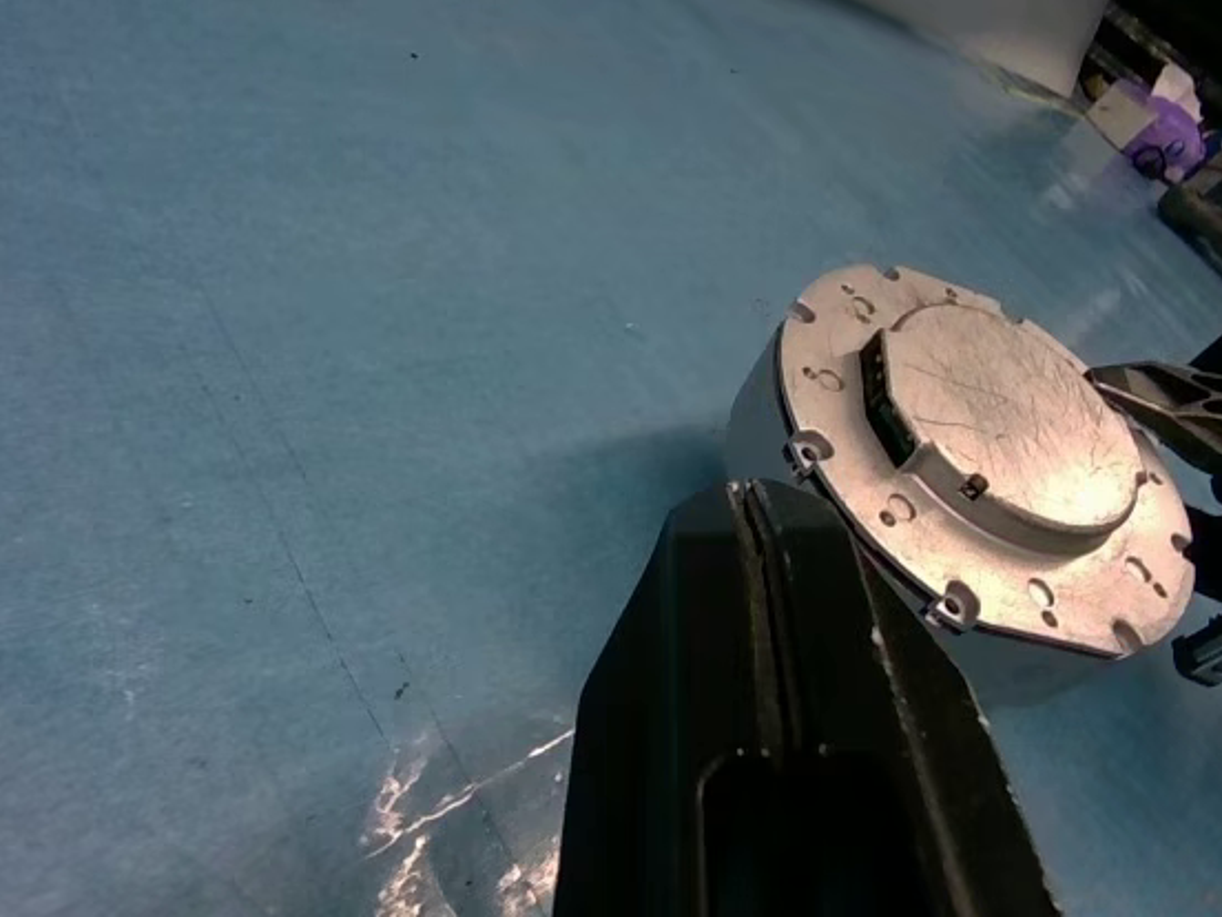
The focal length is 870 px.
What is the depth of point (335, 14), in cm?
27.0
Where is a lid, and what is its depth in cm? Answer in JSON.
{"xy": [984, 444], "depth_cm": 14.6}
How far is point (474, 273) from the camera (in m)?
0.222
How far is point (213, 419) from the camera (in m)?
0.152
